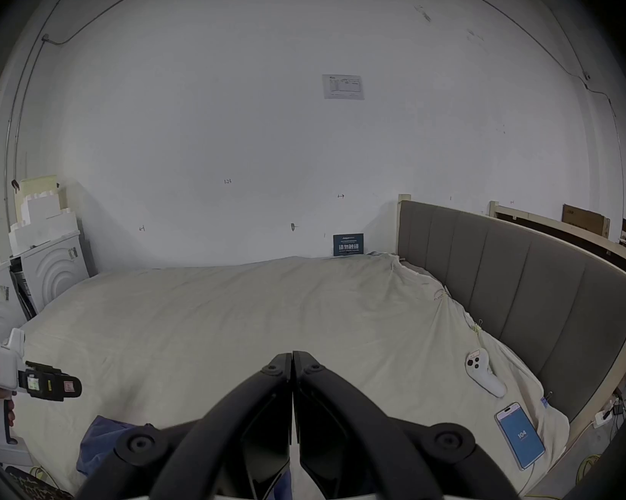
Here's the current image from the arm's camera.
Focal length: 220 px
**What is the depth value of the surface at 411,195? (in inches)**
Roughly 46.9 in.

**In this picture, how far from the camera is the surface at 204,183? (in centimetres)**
Roughly 107.8 cm.

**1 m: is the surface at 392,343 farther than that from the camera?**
No.

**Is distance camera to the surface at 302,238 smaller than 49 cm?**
No.

